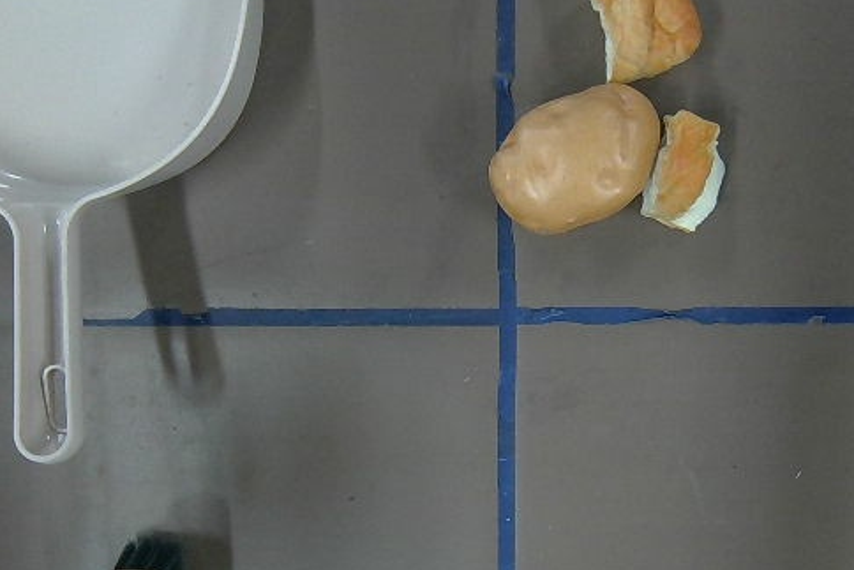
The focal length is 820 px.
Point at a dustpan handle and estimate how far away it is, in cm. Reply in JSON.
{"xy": [46, 265], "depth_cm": 40.5}
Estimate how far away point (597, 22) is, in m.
0.452
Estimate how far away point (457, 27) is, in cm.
45.4
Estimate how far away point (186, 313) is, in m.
0.479
